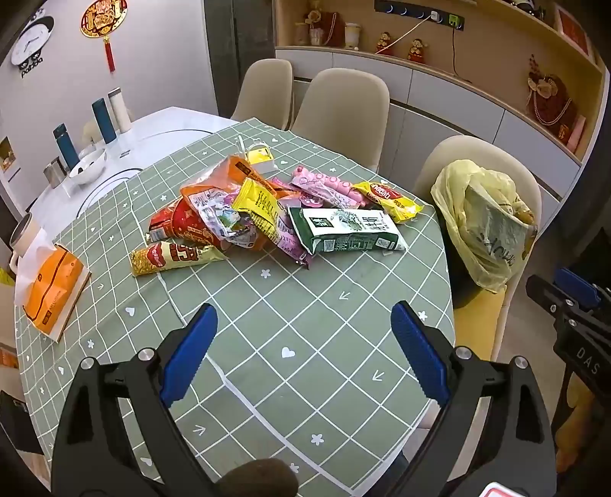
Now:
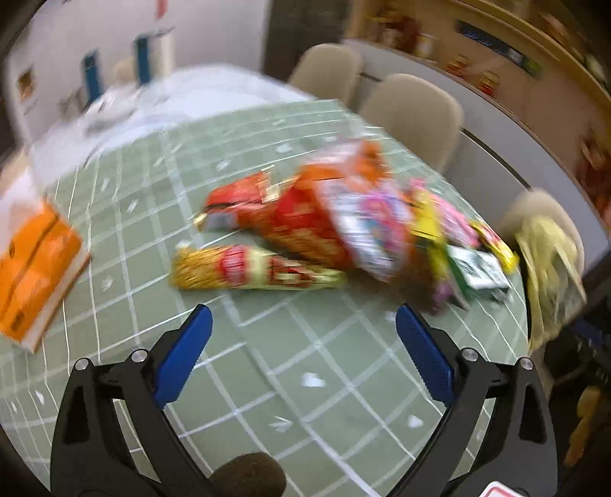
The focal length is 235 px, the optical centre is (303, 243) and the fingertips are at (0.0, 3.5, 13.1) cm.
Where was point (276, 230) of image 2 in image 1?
[180, 230]
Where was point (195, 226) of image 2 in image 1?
[147, 240]
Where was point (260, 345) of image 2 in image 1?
[179, 301]
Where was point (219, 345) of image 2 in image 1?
[157, 304]
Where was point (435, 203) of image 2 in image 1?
[310, 181]
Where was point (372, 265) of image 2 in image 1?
[225, 237]
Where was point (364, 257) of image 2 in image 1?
[219, 233]
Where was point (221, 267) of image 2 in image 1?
[149, 256]
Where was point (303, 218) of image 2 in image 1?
[190, 219]
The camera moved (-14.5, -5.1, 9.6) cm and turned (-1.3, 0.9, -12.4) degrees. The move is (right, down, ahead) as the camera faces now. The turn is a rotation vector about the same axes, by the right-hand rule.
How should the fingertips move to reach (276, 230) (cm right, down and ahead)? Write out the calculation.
Match in image 1: (180, 230)
Lens distortion: too large to triangulate
Depth ≈ 19.6 cm
Right of the camera = (x - centre x) · depth / focal length = (276 - 303) · 19.6 / 235 = -2.3 cm
Down from the camera = (y - centre y) · depth / focal length = (230 - 243) · 19.6 / 235 = -1.1 cm
From the fingertips = (right, down, depth) - fingertips = (-2.3, -1.1, 19.6) - (0.0, 3.5, 13.1) = (-2.3, -4.6, 6.5) cm
If I closed now, would that point be between the fingertips? no
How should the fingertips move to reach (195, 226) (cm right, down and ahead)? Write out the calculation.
Match in image 1: (147, 240)
Lens distortion: too large to triangulate
Depth ≈ 23.5 cm
Right of the camera ≈ -11.7 cm
Down from the camera ≈ -1.9 cm
From the fingertips = (right, down, depth) - fingertips = (-11.7, -1.9, 23.5) - (0.0, 3.5, 13.1) = (-11.7, -5.4, 10.4) cm
If I closed now, would that point be between the fingertips? no
